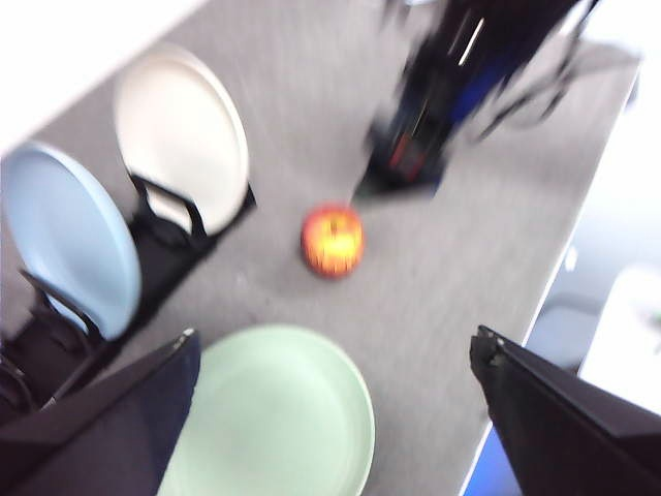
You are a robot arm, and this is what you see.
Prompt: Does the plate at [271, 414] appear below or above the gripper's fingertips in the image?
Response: Below.

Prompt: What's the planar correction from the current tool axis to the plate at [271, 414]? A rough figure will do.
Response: 6 centimetres to the left, 23 centimetres down.

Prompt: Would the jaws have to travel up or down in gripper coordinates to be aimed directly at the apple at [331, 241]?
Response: Down.

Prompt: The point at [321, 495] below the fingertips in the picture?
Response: Yes.

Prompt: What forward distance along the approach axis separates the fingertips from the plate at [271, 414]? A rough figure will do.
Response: Around 25 centimetres.

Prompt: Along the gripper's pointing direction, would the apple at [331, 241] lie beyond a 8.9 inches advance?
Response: Yes.

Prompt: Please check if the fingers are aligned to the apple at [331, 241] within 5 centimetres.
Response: No.

